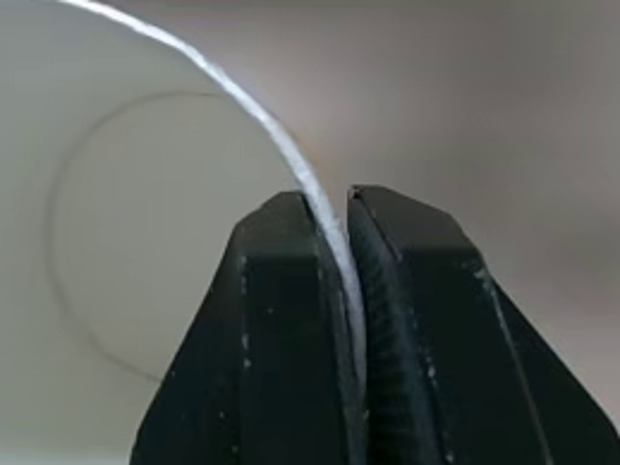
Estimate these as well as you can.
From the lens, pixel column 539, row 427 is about 6.7 centimetres away.
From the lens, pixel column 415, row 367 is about 6.9 centimetres away.
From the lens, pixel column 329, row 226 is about 8.4 centimetres away.
